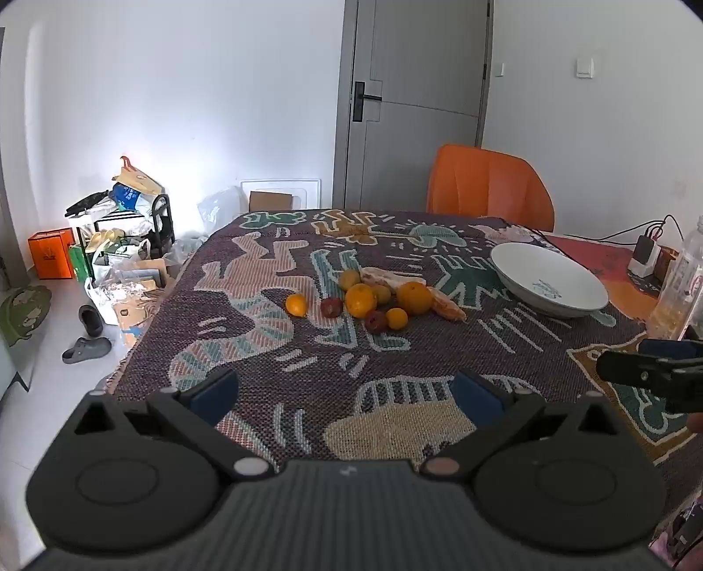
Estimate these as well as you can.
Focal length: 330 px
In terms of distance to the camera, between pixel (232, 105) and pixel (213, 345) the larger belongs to pixel (232, 105).
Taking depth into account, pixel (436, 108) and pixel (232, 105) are 1.16 m apart.
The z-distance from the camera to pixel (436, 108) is 1.63 m.
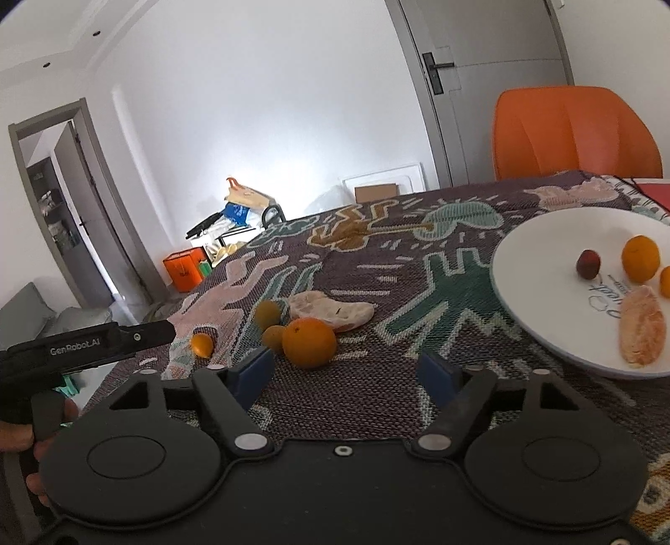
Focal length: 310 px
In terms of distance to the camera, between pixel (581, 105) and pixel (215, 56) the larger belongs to pixel (215, 56).
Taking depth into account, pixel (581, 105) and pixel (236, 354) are 0.89 m apart.
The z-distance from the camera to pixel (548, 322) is 0.17 m.
